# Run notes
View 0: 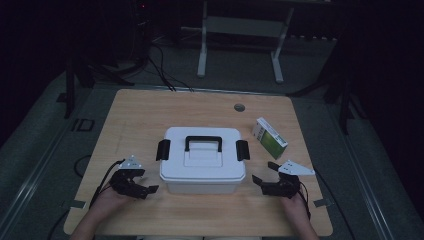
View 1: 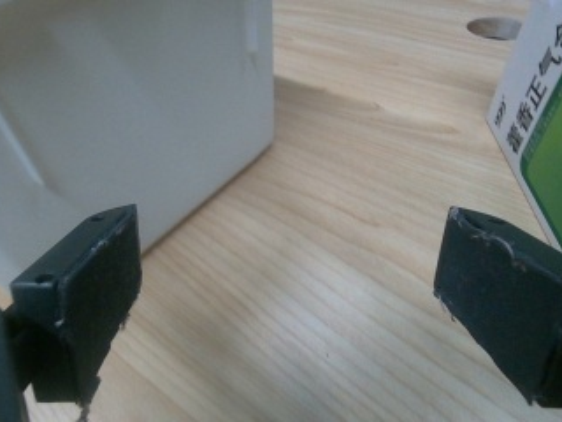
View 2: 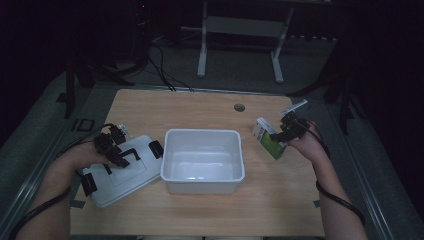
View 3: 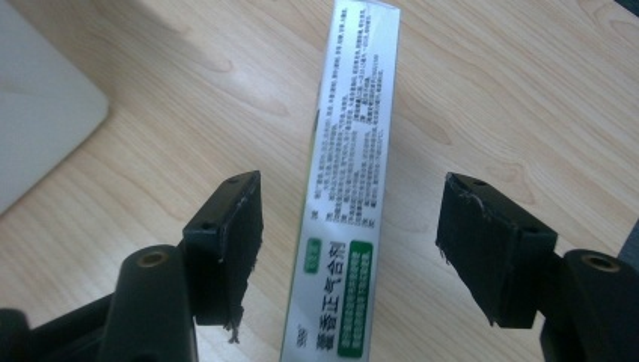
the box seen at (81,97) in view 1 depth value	11.4 cm
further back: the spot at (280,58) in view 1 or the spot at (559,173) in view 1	the spot at (280,58) in view 1
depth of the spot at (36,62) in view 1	9.9 cm
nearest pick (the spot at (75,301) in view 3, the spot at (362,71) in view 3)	the spot at (362,71) in view 3
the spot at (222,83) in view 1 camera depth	16.6 cm
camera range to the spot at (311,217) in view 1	19.2 cm
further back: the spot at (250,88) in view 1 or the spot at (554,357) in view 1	the spot at (250,88) in view 1
